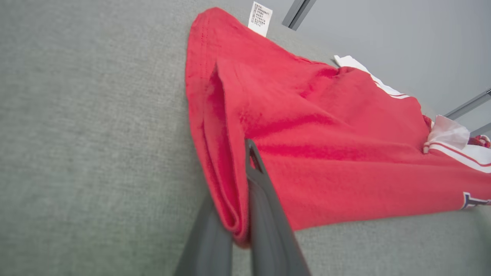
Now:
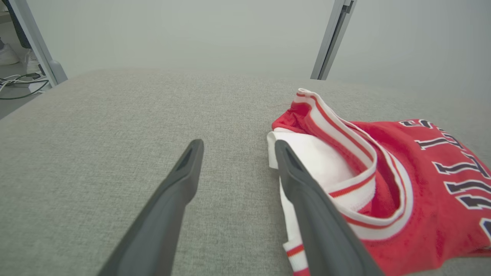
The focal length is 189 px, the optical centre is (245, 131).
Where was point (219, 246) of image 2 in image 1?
[130, 135]
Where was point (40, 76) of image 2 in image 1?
out of view
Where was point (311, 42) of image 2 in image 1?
out of view
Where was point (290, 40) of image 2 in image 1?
out of view
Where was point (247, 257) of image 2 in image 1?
[164, 151]
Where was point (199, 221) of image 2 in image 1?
[108, 105]
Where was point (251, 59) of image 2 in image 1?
out of view
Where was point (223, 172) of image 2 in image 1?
[155, 65]
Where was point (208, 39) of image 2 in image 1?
out of view
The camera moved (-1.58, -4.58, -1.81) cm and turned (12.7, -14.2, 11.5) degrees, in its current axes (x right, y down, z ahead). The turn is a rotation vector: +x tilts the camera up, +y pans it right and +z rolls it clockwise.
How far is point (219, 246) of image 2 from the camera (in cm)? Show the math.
Same point in image 1: (130, 135)
Lens distortion: small
Corrected for the turn = (130, 135) rotated by (-12.7, 14.2, -11.5) degrees = (190, 192)
Parallax in y = 192 - 246 = -54 px
Pixels from centre = 192 - 131 = 61 px
Depth = (focal length * move down - pixels from centre * move ahead) / parallax = (189 * (-4.58) - 61 * (-1.81)) / (-54) = (-865.62 - (-110.41)) / (-54) = -755.21 / (-54) = 14.0 cm
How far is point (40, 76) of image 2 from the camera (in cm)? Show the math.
Same point in image 1: out of view, so can't triangulate
Depth: about 103.6 cm
